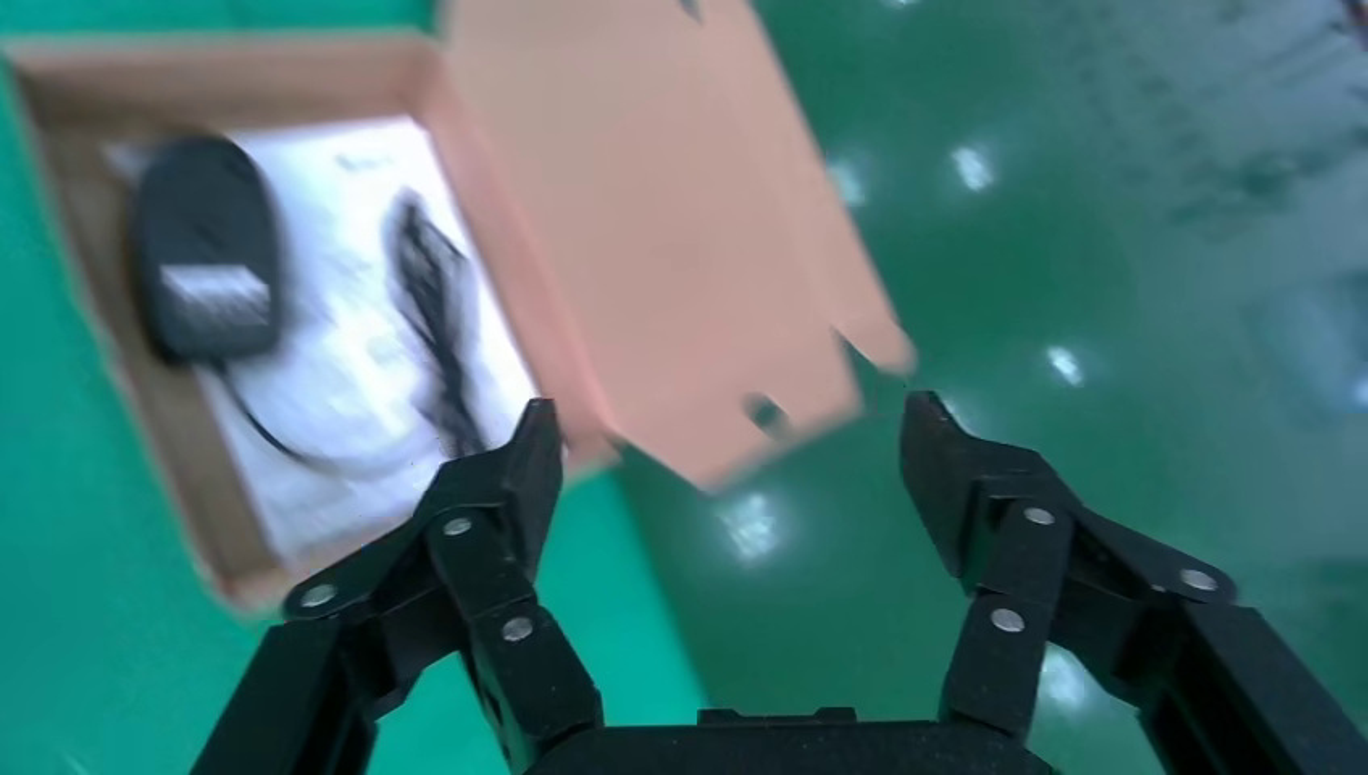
Longest side of the mouse — how long (centimeters)?
10.5 centimeters
Depth reading at the mouse (centimeters)?
30.6 centimeters
